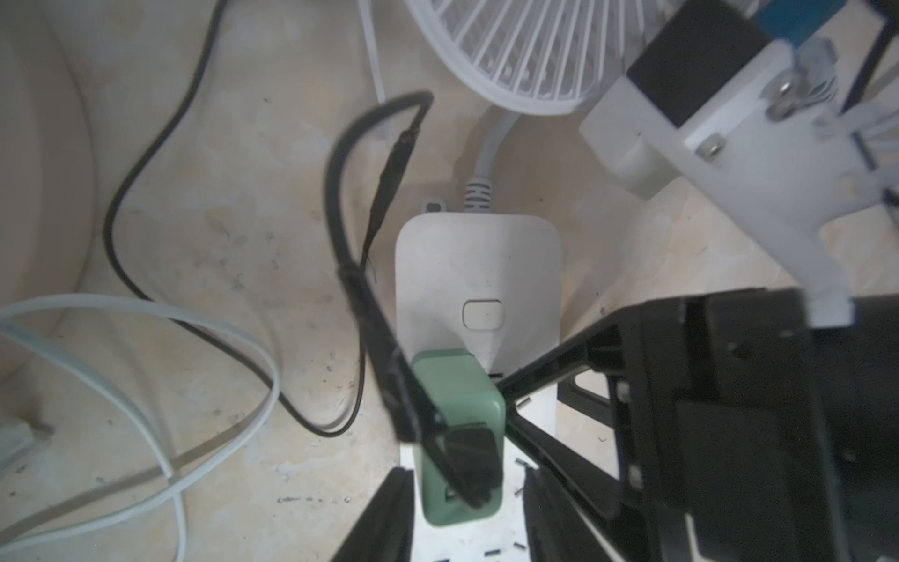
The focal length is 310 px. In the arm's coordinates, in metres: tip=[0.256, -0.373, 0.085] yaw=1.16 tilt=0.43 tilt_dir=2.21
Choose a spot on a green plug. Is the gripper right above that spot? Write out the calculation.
Green plug: at (458, 413)
Where the gripper would land: (453, 463)
Error right in the image: about 0.000 m
Error up in the image: about 0.017 m
Image right, in the arm's axes = (cos(yaw), sin(yaw)) = (cos(1.16), sin(1.16)) = (0.399, 0.917)
Image up, in the arm's axes = (-sin(yaw), cos(yaw)) = (-0.917, 0.399)
Move = error right * image right + error up * image up = 0.000 * (0.399, 0.917) + 0.017 * (-0.917, 0.399) = (-0.016, 0.007) m
Goal = tip + move = (0.256, -0.373) + (-0.016, 0.007) = (0.240, -0.366) m
Length of the move = sqrt((-0.016)^2 + 0.007^2) = 0.017 m
Lined up (within 0.02 m)? 0.017 < 0.02, so yes
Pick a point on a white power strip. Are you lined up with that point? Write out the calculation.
White power strip: at (479, 262)
Where the gripper would land: (453, 463)
Error right in the image: about 0.017 m
Error up in the image: about 0.056 m
Image right, in the arm's axes = (cos(yaw), sin(yaw)) = (cos(1.16), sin(1.16)) = (0.399, 0.917)
Image up, in the arm's axes = (-sin(yaw), cos(yaw)) = (-0.917, 0.399)
Move = error right * image right + error up * image up = 0.017 * (0.399, 0.917) + 0.056 * (-0.917, 0.399) = (-0.045, 0.038) m
Goal = tip + move = (0.256, -0.373) + (-0.045, 0.038) = (0.211, -0.335) m
Length of the move = sqrt((-0.045)^2 + 0.038^2) = 0.059 m
Lined up (within 0.02 m)? 0.059 >= 0.02, so no
